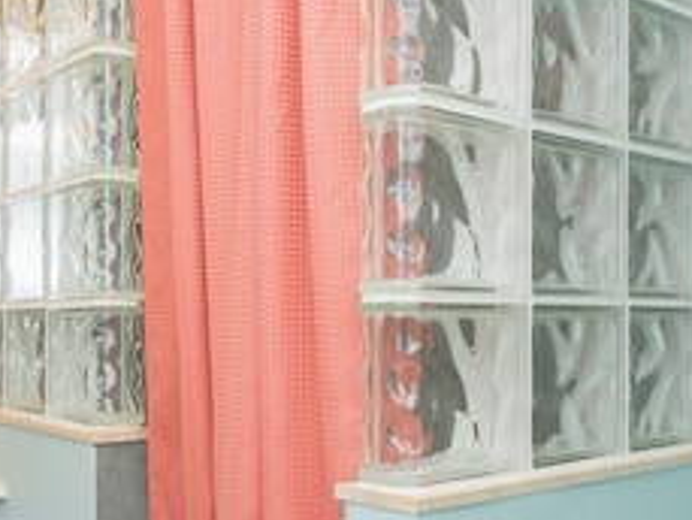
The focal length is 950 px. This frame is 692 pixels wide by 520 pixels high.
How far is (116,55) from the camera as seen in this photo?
5.51 ft

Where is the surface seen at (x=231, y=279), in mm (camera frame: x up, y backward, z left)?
(-32, -1391, 167)

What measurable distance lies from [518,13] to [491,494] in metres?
0.58

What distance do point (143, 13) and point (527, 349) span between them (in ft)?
2.91

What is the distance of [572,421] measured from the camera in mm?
1249

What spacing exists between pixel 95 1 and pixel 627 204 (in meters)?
0.96

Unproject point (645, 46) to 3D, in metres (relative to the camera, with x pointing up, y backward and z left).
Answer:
(0.30, -1.41, -0.43)

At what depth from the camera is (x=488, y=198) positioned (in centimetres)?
117

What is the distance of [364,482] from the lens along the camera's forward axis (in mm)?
1057

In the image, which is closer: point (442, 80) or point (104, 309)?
point (442, 80)

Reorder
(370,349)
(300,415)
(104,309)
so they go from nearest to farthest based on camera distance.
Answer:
1. (370,349)
2. (300,415)
3. (104,309)

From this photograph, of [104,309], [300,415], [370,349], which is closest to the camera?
[370,349]

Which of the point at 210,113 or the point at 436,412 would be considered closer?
the point at 436,412

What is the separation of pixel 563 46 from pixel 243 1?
0.46 meters

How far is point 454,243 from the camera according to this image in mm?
1121

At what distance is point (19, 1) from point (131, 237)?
0.58 meters

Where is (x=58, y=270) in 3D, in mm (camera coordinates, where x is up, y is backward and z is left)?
(-23, -1718, 517)

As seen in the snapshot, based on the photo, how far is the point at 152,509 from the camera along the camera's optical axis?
1.55 m

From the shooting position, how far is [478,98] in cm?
115

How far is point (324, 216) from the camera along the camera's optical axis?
1.21 m

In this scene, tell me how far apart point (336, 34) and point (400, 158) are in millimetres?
241

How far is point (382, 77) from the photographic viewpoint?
108 centimetres
